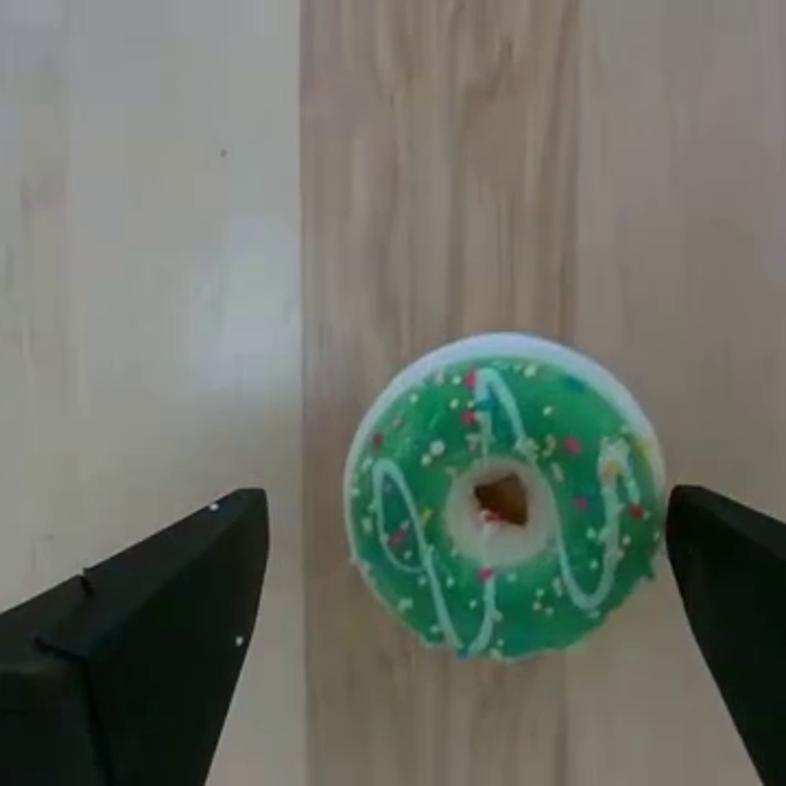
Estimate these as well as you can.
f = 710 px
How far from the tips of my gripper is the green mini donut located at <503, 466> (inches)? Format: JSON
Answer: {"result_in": 0.5}
